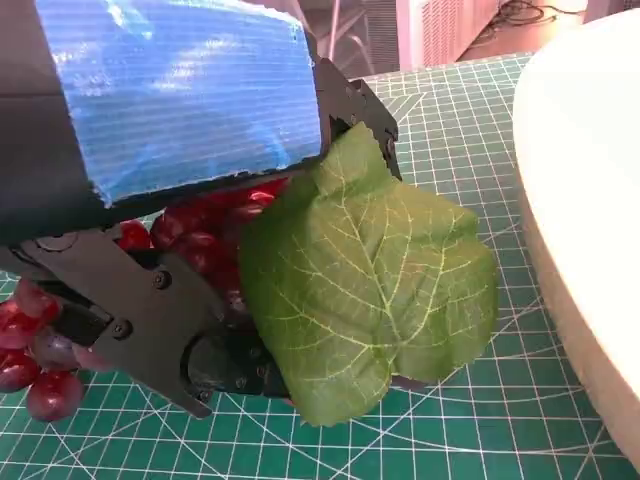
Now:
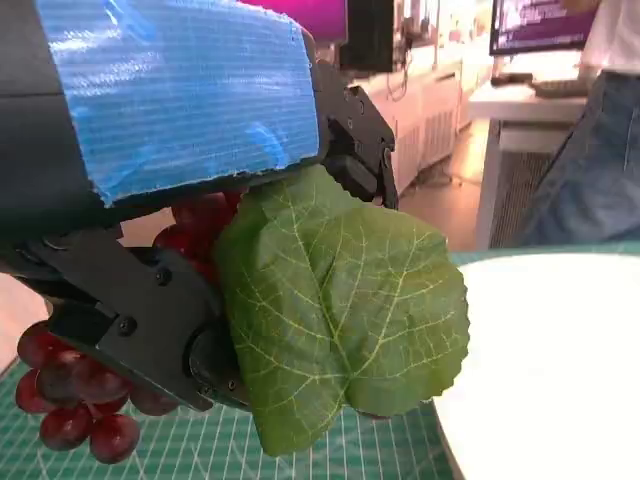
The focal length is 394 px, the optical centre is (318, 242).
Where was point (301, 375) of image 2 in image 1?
moved
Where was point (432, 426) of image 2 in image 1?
[519, 274]
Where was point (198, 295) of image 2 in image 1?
on the gripper
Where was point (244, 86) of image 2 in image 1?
moved
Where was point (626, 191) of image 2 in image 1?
out of view
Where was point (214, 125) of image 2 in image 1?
moved
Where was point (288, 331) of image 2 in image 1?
moved
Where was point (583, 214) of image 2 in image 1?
out of view
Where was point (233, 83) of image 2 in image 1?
moved
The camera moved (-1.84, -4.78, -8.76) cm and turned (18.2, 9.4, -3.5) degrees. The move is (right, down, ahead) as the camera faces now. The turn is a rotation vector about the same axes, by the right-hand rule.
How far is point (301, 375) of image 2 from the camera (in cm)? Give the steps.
Match in image 1: it moved, so can't triangulate
Depth ~ 8.0 cm
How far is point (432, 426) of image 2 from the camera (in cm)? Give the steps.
Match in image 1: (519, 274)
Lens distortion: small
Without the rotation = (519, 274) rotated by (-18.2, -9.4, 3.5) degrees = (449, 412)
Shift in x = 449 - 432 = 17 px
Pixels from centre = 449 - 318 = 131 px
Depth = (focal length * move right - pixels from centre * move ahead) / shift = (394 * (-1.84) - 131 * (-8.76)) / 17 = (-724.96 - (-1147.56)) / 17 = 422.6 / 17 = 24.9 cm
